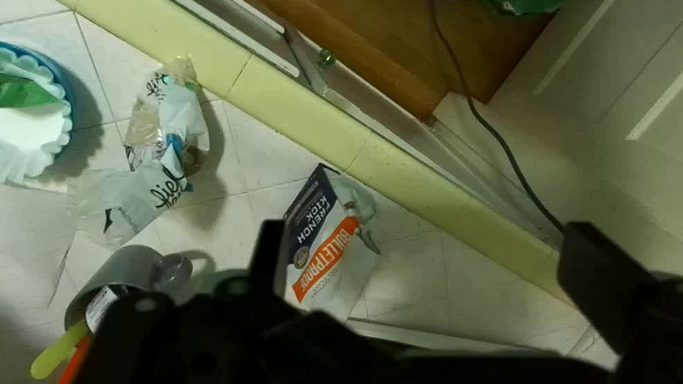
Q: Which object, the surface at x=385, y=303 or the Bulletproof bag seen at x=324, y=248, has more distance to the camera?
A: The surface at x=385, y=303 is further.
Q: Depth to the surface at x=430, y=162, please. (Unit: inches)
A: Roughly 26.4 in from the viewpoint.
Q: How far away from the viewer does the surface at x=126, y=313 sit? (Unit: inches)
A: Roughly 4.1 in from the viewpoint.
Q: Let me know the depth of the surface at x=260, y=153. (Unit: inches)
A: I'd estimate 21.6 in.
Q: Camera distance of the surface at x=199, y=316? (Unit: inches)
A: About 4.4 in from the camera.
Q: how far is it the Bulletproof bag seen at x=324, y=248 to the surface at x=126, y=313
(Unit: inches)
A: That's roughly 14.4 in.
